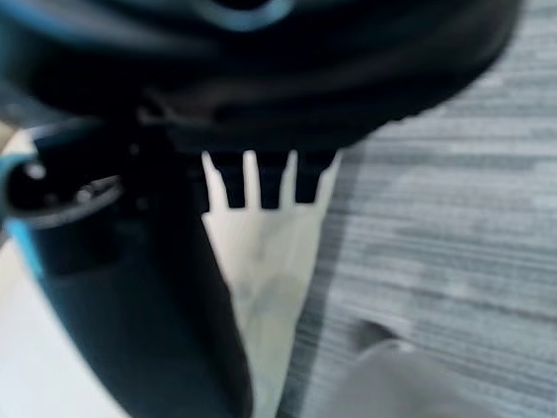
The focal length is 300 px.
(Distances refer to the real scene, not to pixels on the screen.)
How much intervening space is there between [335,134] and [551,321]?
2.017ft

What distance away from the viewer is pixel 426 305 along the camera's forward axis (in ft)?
1.824

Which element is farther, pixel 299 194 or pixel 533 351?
pixel 533 351

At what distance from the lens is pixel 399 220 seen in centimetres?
62.4

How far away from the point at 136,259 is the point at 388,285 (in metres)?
0.592

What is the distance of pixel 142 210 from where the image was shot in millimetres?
65

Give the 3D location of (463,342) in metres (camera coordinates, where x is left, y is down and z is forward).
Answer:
(-0.309, 0.224, 0.519)

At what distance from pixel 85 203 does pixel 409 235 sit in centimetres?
62.5

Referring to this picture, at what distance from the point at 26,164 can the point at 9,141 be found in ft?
2.448

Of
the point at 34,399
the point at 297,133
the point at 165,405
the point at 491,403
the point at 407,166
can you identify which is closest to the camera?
the point at 297,133

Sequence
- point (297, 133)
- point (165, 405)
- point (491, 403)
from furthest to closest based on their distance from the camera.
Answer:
point (491, 403) > point (165, 405) > point (297, 133)

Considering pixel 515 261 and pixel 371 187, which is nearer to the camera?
pixel 515 261

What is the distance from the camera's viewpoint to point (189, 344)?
0.287 ft

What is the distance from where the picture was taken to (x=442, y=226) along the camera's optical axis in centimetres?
59.0

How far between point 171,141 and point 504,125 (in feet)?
2.401

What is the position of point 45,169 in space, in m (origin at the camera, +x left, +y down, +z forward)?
(0.051, -0.009, 0.063)

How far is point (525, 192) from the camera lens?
1.835 feet

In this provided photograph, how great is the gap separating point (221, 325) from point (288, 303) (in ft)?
1.363

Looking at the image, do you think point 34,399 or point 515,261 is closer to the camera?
point 34,399

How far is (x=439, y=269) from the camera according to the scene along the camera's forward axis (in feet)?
1.863

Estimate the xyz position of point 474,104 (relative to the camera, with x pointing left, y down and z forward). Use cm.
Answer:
(-40.8, -21.9, 64.7)

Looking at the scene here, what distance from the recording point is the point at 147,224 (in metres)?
0.066

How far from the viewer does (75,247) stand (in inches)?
2.43
